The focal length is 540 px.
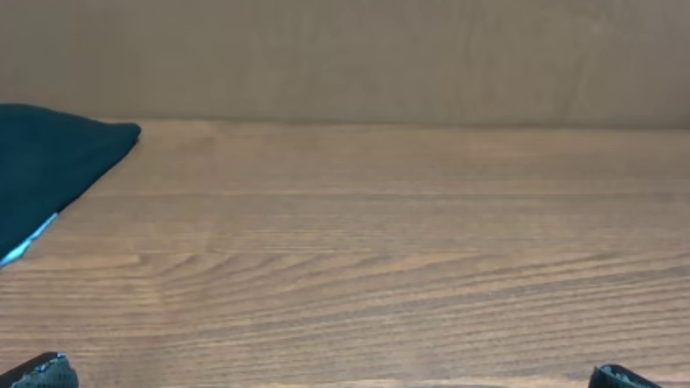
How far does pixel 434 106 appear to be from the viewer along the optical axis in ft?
2.08

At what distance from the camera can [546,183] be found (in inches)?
21.00

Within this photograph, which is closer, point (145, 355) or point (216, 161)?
point (145, 355)

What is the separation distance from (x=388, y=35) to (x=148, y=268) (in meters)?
0.35

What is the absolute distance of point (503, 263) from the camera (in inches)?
16.31

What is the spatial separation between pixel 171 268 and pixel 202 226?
2.29 inches

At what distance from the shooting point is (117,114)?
60.5 cm

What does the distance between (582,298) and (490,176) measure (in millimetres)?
180

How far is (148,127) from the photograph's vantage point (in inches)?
23.13

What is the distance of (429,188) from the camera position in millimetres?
508

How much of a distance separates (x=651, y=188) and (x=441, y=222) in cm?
24.1

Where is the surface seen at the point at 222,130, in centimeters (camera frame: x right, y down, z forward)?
(-13.7, -7.1, 59.5)

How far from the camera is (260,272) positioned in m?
0.39

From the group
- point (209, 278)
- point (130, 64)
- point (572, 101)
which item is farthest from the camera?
point (572, 101)

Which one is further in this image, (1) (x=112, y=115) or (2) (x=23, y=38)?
(1) (x=112, y=115)

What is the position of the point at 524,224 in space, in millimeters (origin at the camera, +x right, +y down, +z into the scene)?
(155, 26, 464)

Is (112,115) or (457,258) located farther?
(112,115)

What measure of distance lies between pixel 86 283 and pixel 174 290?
6.2 centimetres

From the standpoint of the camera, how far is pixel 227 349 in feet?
1.05

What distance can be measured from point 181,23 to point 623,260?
0.47 meters

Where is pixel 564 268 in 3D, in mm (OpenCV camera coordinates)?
(169, 58, 413)

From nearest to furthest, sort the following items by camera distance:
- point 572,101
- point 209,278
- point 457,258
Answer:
1. point 209,278
2. point 457,258
3. point 572,101

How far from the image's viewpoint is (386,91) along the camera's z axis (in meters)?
0.62
